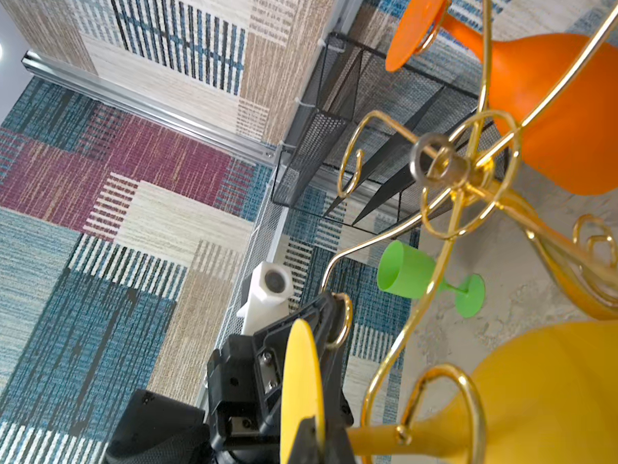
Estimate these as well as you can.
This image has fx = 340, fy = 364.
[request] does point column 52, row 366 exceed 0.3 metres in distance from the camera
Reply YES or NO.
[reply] YES.
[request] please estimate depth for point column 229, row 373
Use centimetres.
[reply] Around 23.1 centimetres.
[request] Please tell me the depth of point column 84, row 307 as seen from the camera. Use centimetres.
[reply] Around 67.3 centimetres.
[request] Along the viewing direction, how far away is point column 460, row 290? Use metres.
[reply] Around 0.610 metres.
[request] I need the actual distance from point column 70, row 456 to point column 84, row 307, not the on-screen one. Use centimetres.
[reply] Around 24.2 centimetres.
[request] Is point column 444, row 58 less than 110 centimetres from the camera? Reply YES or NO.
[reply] YES.
